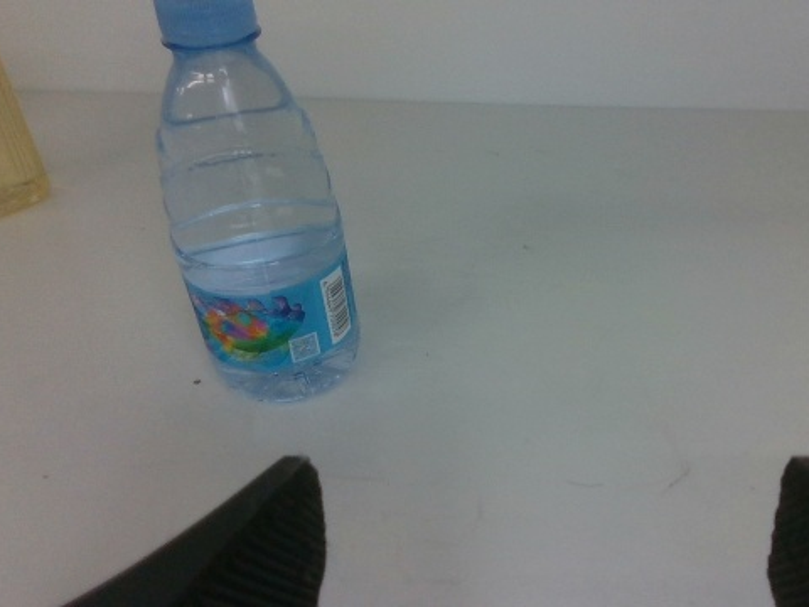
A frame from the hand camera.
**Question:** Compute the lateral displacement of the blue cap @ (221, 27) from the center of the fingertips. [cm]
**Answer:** Left by 10.1 centimetres.

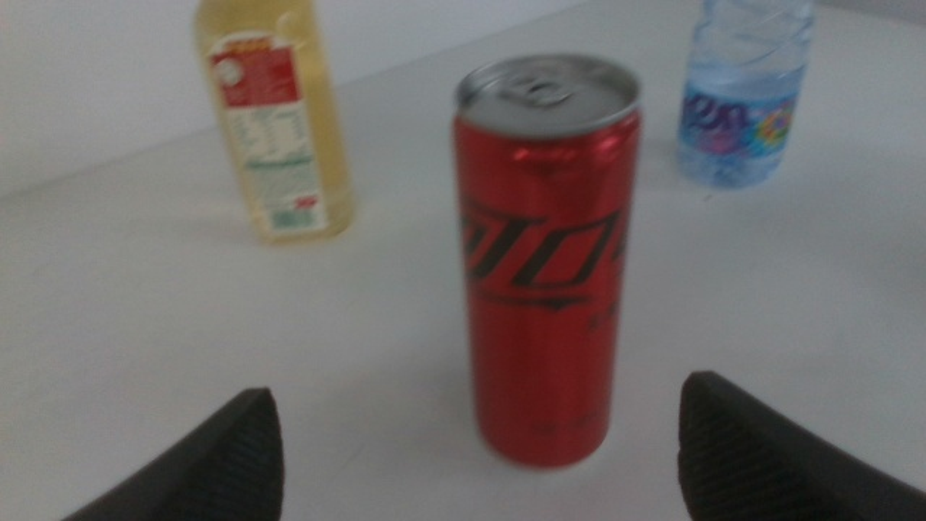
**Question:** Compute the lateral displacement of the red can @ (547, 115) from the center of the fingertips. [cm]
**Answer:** Right by 1.9 centimetres.

